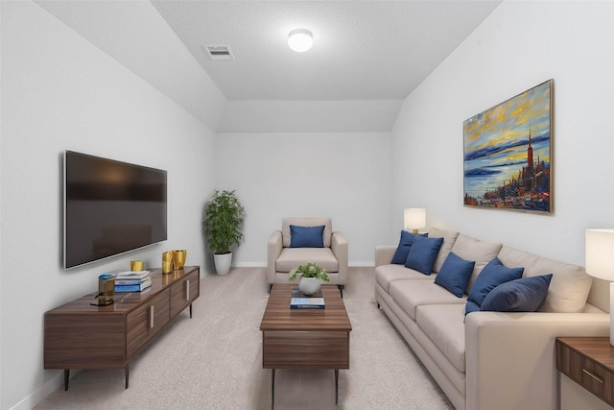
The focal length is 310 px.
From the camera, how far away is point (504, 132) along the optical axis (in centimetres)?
269

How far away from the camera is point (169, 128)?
158 inches

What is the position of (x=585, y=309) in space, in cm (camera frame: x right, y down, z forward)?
(164, 61, 185)

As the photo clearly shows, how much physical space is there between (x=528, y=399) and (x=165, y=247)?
12.2ft

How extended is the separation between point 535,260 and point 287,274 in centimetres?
283

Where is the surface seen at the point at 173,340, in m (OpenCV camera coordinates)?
(-1.24, 1.25, 2.92)

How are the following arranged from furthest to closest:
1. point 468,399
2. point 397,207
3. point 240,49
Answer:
point 397,207
point 240,49
point 468,399

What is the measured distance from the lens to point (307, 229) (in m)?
5.12

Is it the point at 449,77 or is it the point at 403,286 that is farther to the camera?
the point at 449,77

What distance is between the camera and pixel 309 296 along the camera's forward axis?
8.75ft

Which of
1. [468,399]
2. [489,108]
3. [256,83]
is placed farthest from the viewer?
[256,83]

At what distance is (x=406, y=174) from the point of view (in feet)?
17.1

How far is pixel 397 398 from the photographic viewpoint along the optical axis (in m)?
2.05

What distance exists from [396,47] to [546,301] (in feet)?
9.23

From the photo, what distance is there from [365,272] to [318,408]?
12.3 feet

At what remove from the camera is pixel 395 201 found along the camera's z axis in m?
5.80

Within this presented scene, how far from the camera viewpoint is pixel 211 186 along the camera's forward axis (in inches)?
226

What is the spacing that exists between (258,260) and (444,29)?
183 inches

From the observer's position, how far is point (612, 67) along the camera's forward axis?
1768mm

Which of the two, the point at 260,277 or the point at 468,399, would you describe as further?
the point at 260,277

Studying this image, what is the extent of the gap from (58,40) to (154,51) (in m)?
1.01

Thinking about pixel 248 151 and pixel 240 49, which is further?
pixel 248 151

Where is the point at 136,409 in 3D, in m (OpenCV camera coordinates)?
(-1.06, 1.27, 1.96)
